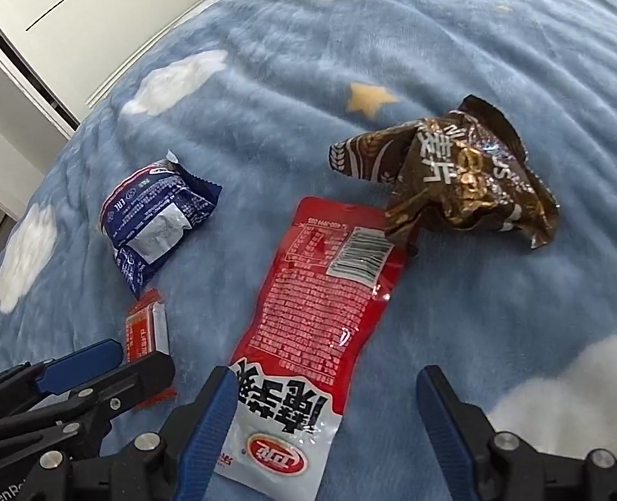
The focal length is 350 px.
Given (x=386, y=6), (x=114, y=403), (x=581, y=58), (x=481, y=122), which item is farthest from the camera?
(x=386, y=6)

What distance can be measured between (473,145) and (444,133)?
1.4 cm

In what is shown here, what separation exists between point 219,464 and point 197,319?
7.2 centimetres

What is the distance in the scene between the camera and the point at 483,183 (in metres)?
0.118

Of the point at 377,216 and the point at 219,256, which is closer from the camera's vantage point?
the point at 377,216

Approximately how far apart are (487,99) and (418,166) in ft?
0.331

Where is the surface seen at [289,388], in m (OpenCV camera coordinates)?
(-0.008, 0.054, 0.131)

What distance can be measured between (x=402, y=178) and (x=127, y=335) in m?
0.163

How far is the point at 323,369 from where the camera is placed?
132 mm

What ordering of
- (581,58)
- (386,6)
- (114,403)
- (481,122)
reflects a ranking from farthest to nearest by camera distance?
(386,6)
(581,58)
(481,122)
(114,403)

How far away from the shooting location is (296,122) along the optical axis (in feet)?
0.700

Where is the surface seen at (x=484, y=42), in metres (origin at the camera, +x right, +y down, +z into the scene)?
(0.127, -0.159, 0.205)

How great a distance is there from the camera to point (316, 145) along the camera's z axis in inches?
7.71

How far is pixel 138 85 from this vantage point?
0.395 m

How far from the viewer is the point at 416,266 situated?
0.142 m

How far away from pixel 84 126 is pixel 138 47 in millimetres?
634

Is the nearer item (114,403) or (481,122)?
(114,403)

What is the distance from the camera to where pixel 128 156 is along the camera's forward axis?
28.6 centimetres

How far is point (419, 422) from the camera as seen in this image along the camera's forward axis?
0.372 feet

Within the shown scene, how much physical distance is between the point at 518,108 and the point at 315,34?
0.204 metres

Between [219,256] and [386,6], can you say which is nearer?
[219,256]

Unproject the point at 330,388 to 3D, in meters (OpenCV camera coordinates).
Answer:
(0.008, 0.053, 0.127)

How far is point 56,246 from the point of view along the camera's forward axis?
0.291 metres
